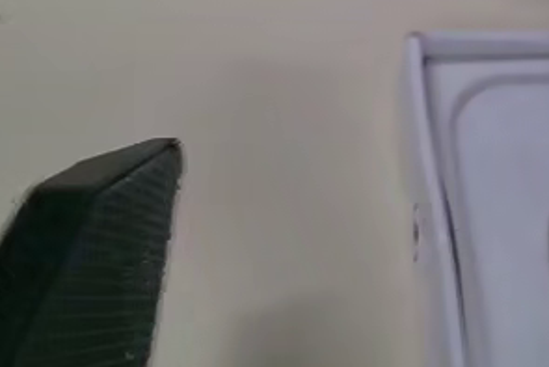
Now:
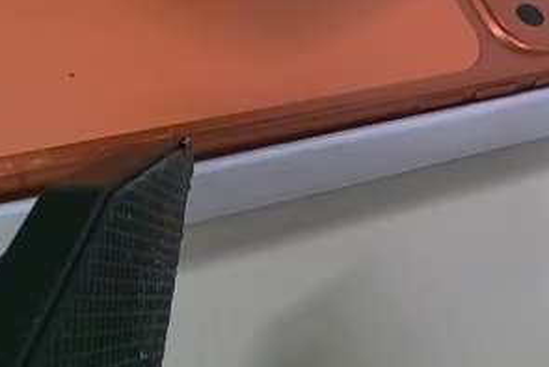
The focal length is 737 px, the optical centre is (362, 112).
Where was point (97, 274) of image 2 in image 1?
on the gripper
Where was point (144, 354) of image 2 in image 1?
on the gripper
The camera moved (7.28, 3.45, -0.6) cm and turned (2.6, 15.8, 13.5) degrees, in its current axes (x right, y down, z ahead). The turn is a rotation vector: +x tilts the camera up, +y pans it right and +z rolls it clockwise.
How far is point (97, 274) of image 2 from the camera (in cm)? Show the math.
In image 1: it moves with the camera, so can't triangulate
Depth by eye: about 6.9 cm
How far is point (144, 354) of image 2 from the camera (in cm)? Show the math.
In image 1: it moves with the camera, so can't triangulate
Depth by eye: about 8.0 cm
